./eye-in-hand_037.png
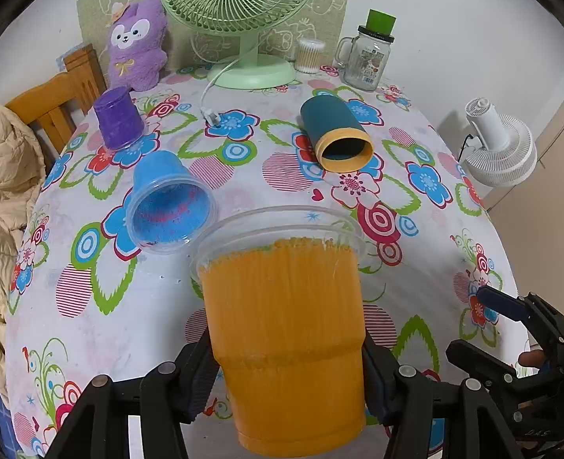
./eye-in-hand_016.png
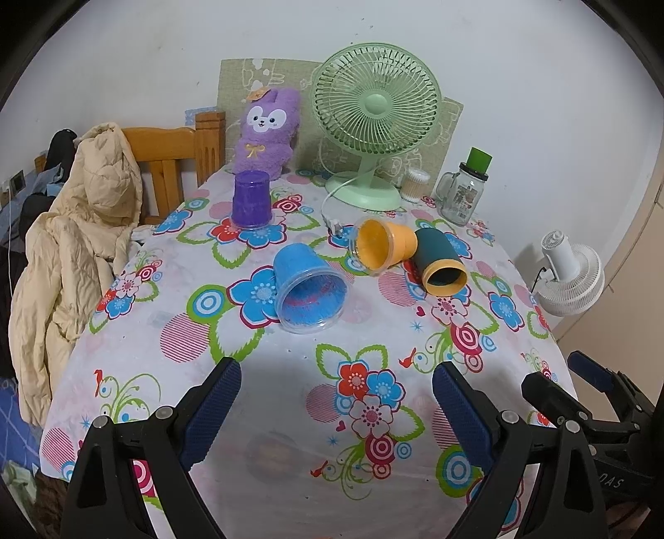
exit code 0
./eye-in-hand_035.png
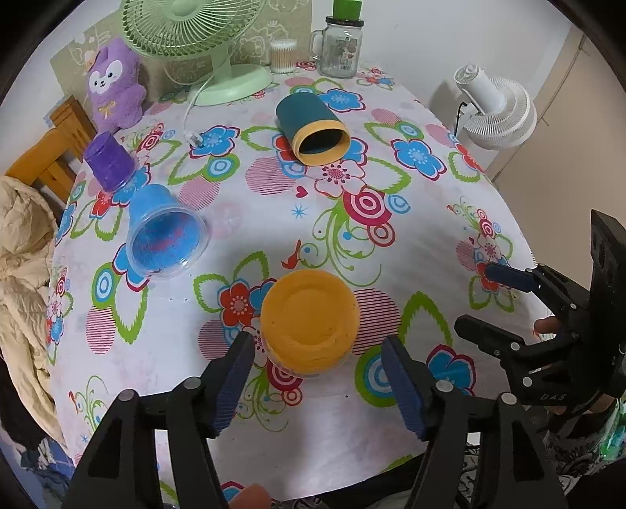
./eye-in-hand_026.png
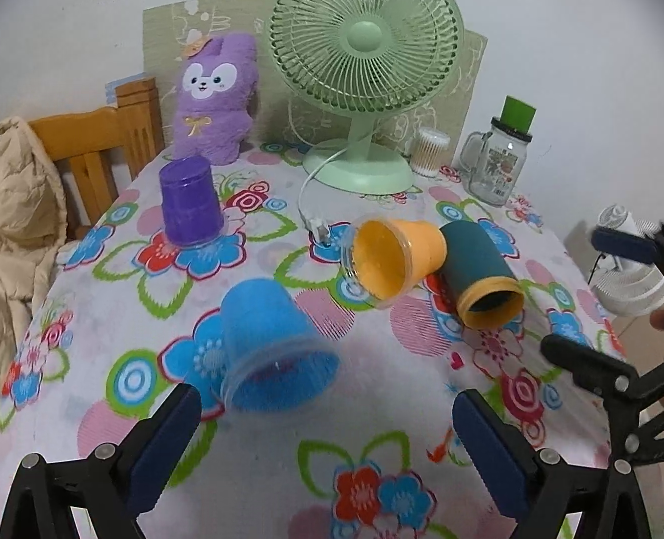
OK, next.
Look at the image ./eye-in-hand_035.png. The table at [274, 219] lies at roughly 0.237 m from the camera.
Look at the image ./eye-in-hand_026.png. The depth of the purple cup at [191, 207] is 0.272 m.
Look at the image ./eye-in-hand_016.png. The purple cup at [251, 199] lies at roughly 0.342 m from the camera.
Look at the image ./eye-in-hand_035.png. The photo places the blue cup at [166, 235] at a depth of 0.221 m.
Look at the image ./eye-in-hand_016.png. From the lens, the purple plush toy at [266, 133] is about 0.450 m away.
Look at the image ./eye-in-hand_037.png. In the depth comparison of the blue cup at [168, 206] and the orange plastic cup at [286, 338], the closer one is the orange plastic cup.
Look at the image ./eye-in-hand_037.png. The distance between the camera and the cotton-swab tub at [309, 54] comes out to 0.412 m.
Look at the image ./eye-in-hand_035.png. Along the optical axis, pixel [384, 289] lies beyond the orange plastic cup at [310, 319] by 0.092 m.
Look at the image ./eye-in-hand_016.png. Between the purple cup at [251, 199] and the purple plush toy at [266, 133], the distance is 0.226 m.
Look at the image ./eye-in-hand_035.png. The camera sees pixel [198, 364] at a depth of 0.184 m.
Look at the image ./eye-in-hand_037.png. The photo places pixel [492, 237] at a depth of 0.266 m.
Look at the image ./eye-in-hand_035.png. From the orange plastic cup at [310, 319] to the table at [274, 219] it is 0.143 m.
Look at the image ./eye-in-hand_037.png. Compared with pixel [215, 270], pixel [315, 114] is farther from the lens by 0.191 m.
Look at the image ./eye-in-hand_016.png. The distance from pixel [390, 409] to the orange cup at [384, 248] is 0.216 m.
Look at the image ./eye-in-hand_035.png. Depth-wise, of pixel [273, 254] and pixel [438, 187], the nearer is pixel [273, 254].
